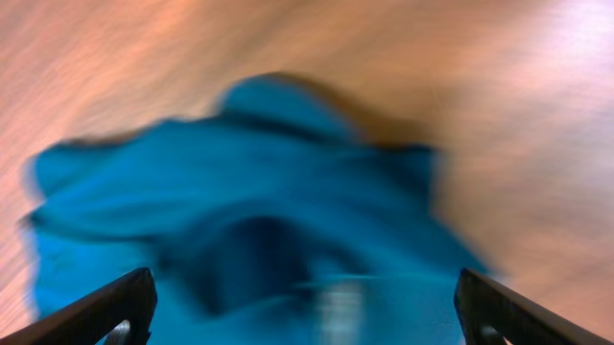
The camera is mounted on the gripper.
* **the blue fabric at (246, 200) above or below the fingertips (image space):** Above.
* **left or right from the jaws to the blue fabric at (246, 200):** Left.
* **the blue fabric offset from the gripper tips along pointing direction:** 10.9 cm.
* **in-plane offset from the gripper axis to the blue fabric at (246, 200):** Left 4.1 cm / down 3.6 cm.
